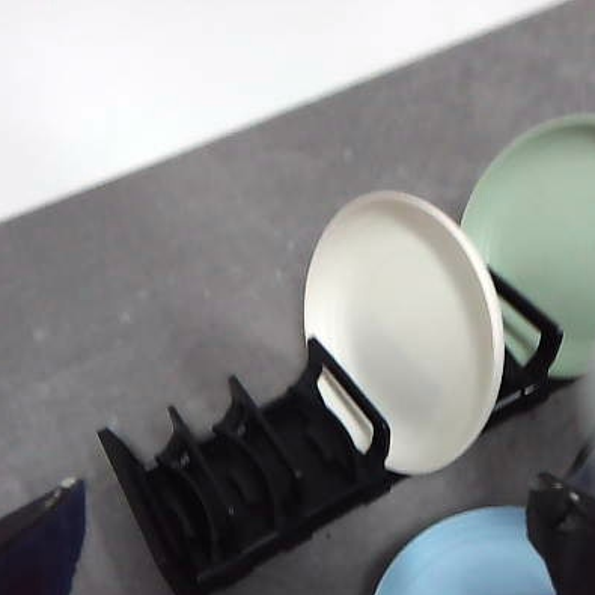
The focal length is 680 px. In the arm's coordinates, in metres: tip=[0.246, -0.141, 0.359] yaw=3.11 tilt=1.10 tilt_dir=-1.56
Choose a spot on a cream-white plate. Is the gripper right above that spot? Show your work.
Cream-white plate: at (404, 332)
Where the gripper would land: below the picture
Gap right in the picture ≈ 0.049 m
Gap up in the picture ≈ 0.284 m
Picture right, in the arm's axes = (cos(yaw), sin(yaw)) = (cos(3.11), sin(3.11)) = (-1.000, 0.032)
Picture up, in the arm's axes = (-sin(yaw), cos(yaw)) = (-0.032, -1.000)
Move = gap right × picture right + gap up × picture up = 0.049 × (-1.000, 0.032) + 0.284 × (-0.032, -1.000) = (-0.058, -0.282) m
Target = tip + move = (0.246, -0.141) + (-0.058, -0.282) = (0.188, -0.423) m
Distance to move = √((-0.058)² + (-0.282)²) = 0.288 m
Lined up (within 0.02 m)? 0.288 ≥ 0.02, so no
